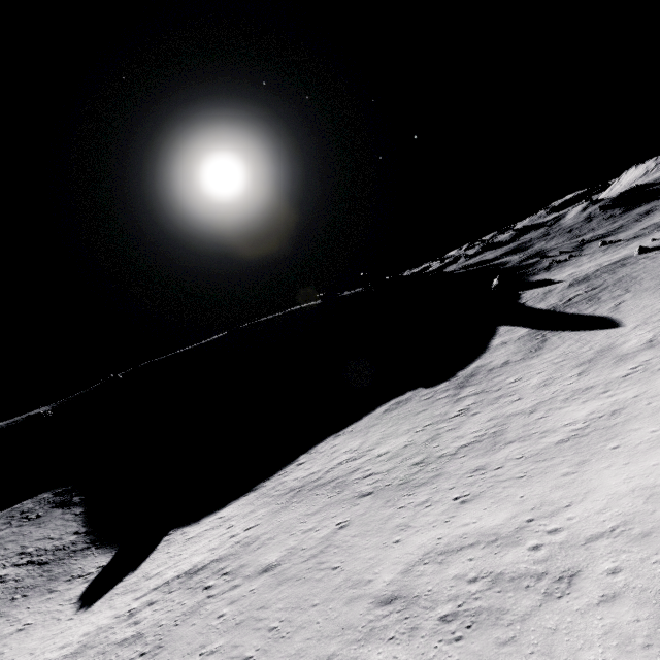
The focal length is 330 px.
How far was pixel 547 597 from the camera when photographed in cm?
900

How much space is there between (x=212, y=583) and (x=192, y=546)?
996cm

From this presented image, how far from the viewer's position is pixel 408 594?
11.2m

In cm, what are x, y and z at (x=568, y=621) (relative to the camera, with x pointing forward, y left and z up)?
(813, -588, -718)

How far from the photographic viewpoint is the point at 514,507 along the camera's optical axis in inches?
517

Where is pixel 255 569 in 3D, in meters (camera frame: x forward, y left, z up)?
(17.44, 3.95, -12.67)

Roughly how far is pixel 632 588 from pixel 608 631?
135cm

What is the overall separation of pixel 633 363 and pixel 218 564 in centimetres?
2934

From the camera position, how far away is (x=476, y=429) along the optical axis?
22.4m

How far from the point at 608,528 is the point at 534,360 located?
24475mm

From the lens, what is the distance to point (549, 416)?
19.8m

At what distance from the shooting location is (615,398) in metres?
18.2

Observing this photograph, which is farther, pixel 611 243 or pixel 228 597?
pixel 611 243

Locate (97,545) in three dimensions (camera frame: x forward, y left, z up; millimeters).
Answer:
(33500, 23607, -21827)

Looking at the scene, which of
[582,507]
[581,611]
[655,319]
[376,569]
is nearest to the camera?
[581,611]

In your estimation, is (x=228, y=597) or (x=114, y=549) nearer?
(x=228, y=597)

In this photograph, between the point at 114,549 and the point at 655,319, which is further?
the point at 114,549

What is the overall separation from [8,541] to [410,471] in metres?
47.1

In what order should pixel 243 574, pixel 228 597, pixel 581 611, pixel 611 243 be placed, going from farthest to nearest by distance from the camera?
pixel 611 243, pixel 243 574, pixel 228 597, pixel 581 611

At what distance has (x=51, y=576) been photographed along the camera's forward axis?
1171 inches

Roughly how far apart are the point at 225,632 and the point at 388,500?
9.28m

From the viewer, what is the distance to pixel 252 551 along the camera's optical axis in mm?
19781

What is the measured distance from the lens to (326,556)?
15.6 meters
